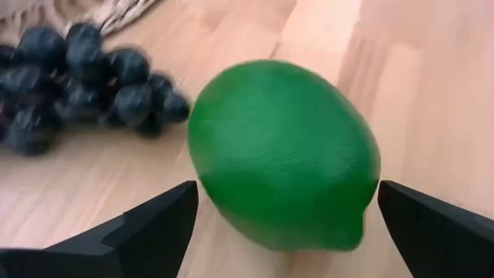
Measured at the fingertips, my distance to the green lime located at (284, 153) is 0.035m.
